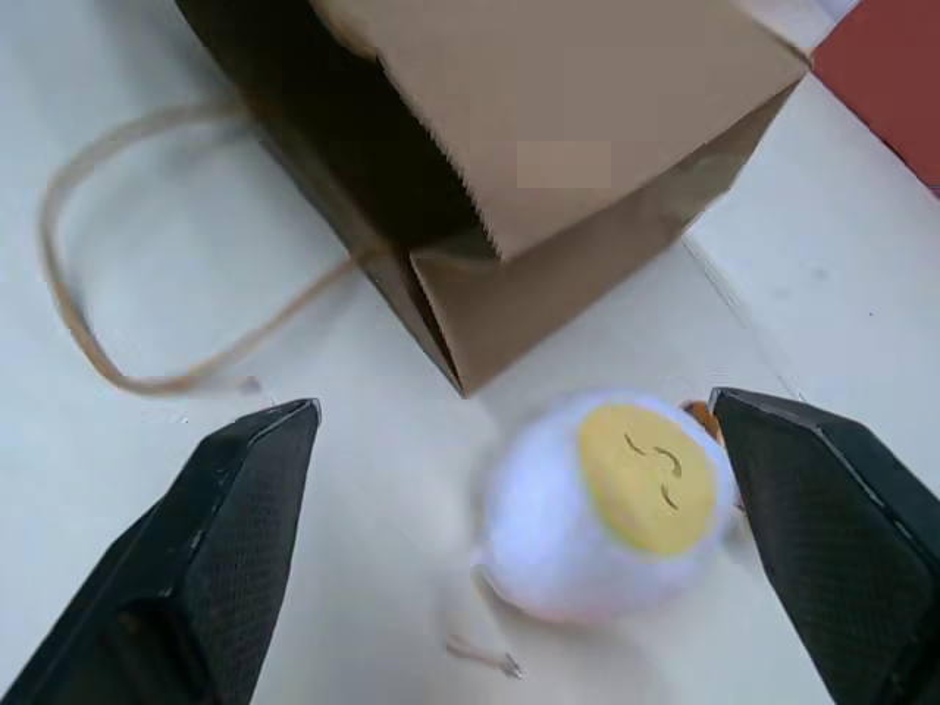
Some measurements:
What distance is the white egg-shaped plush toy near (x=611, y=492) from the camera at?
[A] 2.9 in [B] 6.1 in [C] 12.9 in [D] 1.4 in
B
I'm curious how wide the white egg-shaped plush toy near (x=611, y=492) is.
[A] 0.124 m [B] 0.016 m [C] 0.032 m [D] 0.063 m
D
